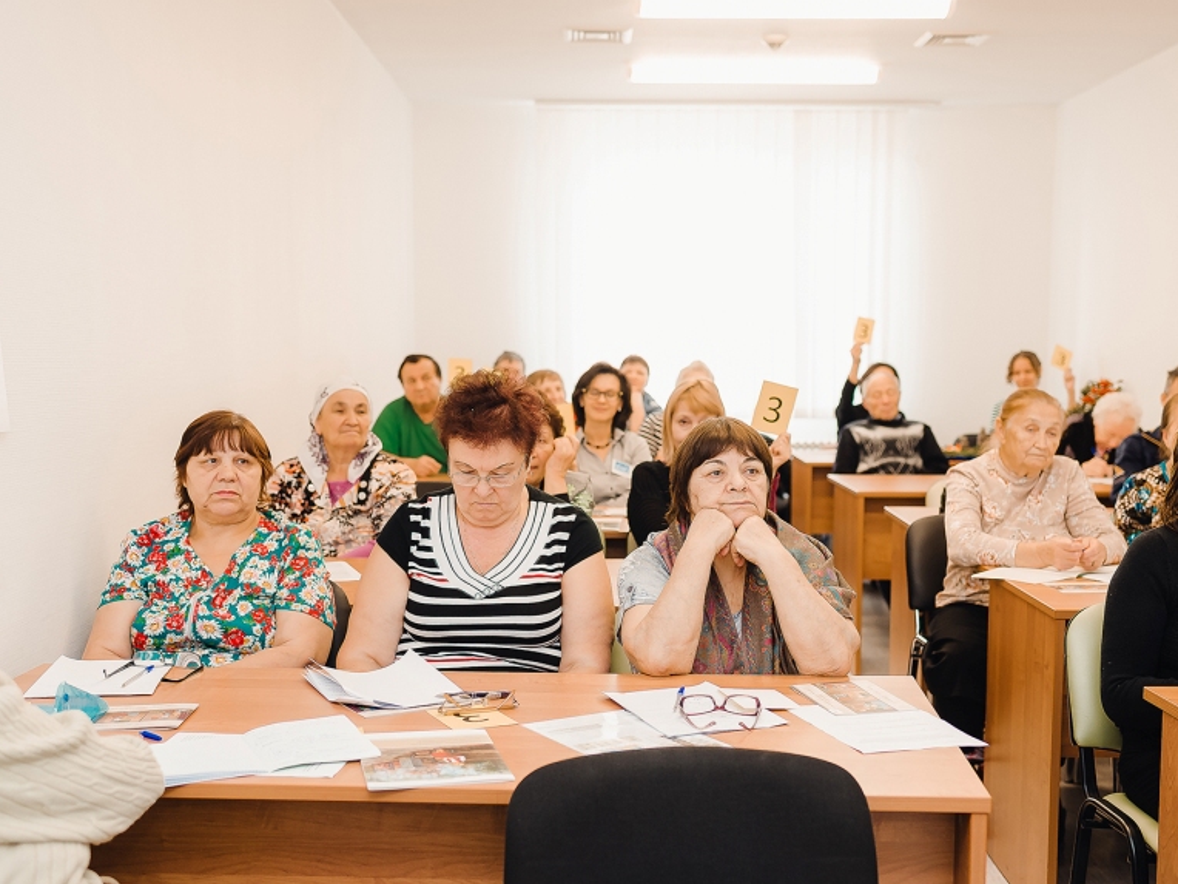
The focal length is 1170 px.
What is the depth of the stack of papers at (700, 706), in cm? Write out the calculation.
Edge pixels: (606, 695), (794, 703)
True span ≈ 31.7 cm
Span in pixels = √((794 - 606)² + (703 - 695)²) = 188 px
Depth = focal length · true span / span in pixels = 1170 · 31.7 / 188 = 197.3 cm
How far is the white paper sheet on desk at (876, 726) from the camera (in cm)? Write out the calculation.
Edge pixels: (792, 711), (984, 745)
True span ≈ 31.5 cm
Span in pixels = √((984 - 792)² + (745 - 711)²) = 195 px
Depth = focal length · true span / span in pixels = 1170 · 31.5 / 195 = 189.0 cm
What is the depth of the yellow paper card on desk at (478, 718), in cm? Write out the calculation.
Edge pixels: (434, 718), (513, 719)
True span ≈ 13.3 cm
Span in pixels = √((513 - 434)² + (719 - 718)²) = 79 px
Depth = focal length · true span / span in pixels = 1170 · 13.3 / 79 = 197.0 cm
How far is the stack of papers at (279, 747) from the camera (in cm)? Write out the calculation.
Edge pixels: (159, 764), (370, 741)
True span ≈ 32.3 cm
Span in pixels = √((370 - 159)² + (764 - 741)²) = 212 px
Depth = focal length · true span / span in pixels = 1170 · 32.3 / 212 = 178.3 cm
